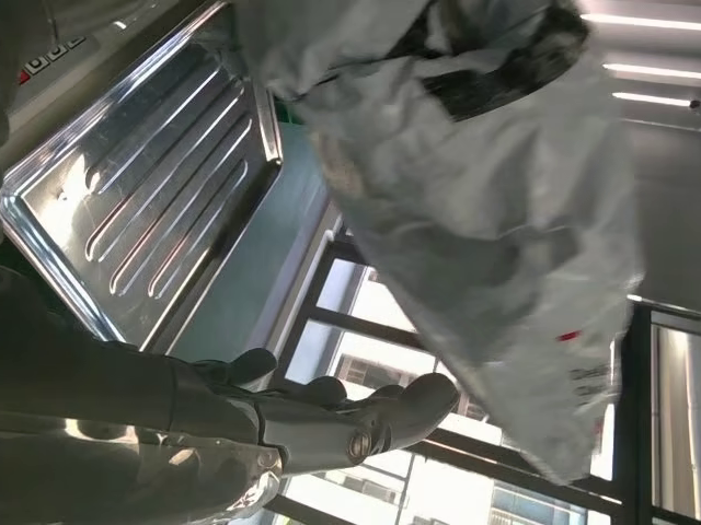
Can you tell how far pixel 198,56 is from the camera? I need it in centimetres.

Around 40.8 centimetres

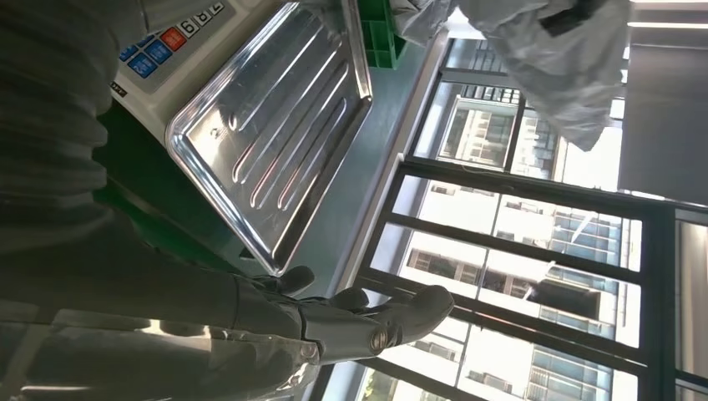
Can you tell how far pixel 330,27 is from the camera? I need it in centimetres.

Around 43.6 centimetres

